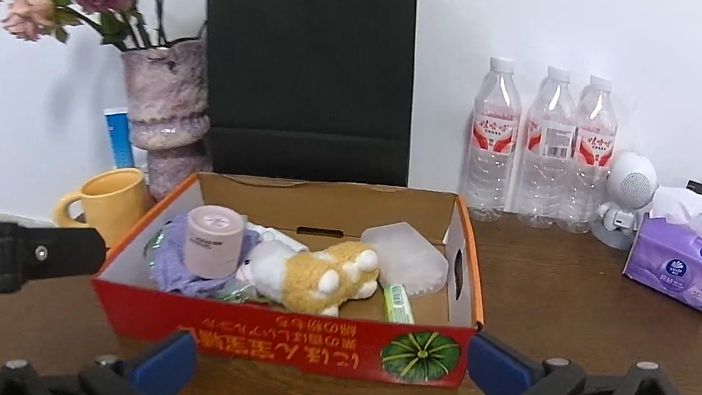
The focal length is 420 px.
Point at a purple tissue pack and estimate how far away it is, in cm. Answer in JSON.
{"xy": [675, 263], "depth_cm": 37.7}
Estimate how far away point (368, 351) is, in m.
0.303
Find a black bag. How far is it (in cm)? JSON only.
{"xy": [311, 73], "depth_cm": 45.2}
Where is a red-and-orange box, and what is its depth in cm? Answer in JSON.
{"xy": [311, 349], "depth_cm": 31.4}
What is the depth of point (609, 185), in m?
0.493
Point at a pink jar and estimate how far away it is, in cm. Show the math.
Position in the image: (213, 243)
Opposite edges: (185, 239), (242, 245)
Apparent size = √((242 − 185)² + (245 − 239)²) = 57 px
Physical size ≈ 5.4 cm
Distance from the camera = focal length × physical size / apparent size = 420 × 5.4 / 57 = 39.8 cm
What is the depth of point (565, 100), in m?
0.469
